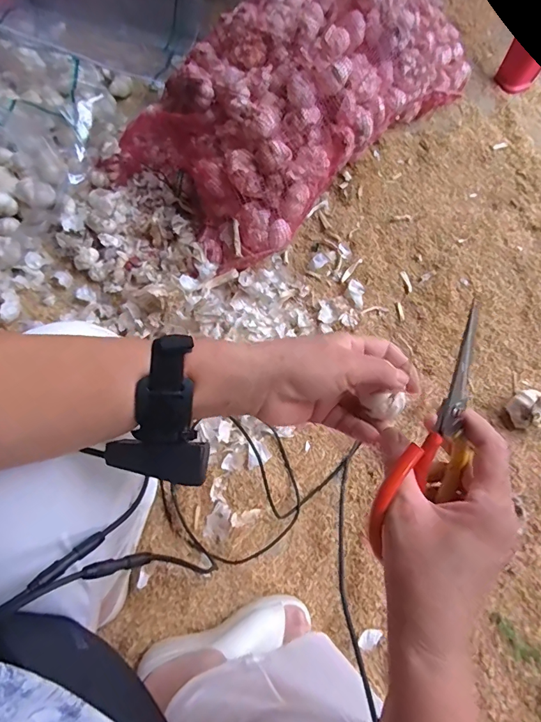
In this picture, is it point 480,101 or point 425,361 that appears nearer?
point 425,361

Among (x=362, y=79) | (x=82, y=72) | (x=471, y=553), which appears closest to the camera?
(x=471, y=553)

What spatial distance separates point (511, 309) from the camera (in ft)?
2.512

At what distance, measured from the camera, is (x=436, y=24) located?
2.476 feet

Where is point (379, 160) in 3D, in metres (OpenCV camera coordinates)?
(0.228, -0.422, 0.831)

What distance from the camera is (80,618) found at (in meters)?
0.370

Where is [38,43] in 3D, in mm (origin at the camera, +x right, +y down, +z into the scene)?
(-478, -655, 802)

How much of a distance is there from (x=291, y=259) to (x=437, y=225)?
0.303 m

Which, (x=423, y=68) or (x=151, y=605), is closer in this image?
(x=151, y=605)

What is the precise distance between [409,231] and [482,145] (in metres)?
0.279

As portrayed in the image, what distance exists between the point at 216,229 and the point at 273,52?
0.319m

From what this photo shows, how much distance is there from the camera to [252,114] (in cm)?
67.0

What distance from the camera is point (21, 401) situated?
0.840 feet

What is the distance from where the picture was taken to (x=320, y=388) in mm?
284

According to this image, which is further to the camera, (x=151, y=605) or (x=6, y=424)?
(x=151, y=605)

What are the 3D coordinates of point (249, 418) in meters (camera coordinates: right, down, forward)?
(-0.036, 0.095, 0.687)

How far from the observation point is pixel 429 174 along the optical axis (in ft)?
2.767

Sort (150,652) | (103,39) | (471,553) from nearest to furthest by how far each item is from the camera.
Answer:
(471,553), (150,652), (103,39)

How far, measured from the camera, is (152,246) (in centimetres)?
77.6

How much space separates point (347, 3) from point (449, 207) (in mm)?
427

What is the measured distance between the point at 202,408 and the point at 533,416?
2.039ft

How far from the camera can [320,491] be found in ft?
2.258

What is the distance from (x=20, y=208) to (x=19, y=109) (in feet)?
0.579
